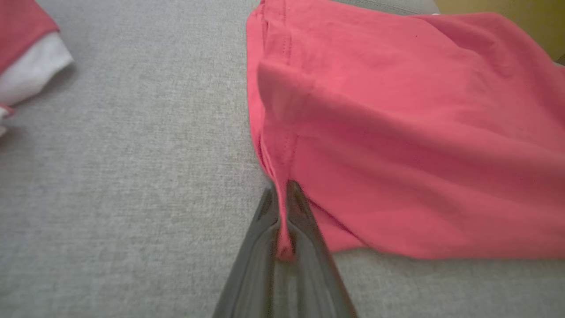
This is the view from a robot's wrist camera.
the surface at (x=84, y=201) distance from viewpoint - 8.3 cm
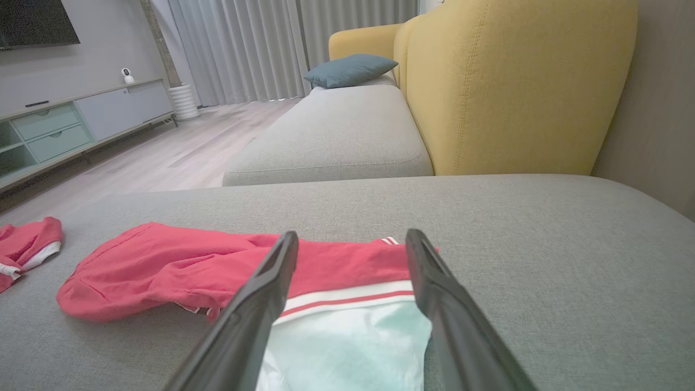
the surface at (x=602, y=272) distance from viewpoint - 24.9 cm
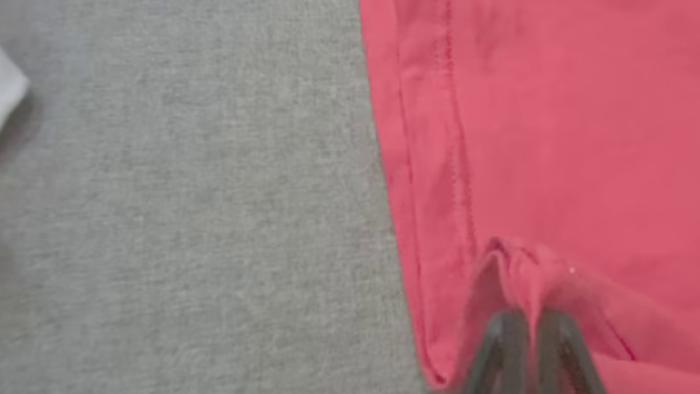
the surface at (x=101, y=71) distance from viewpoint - 22.5 cm
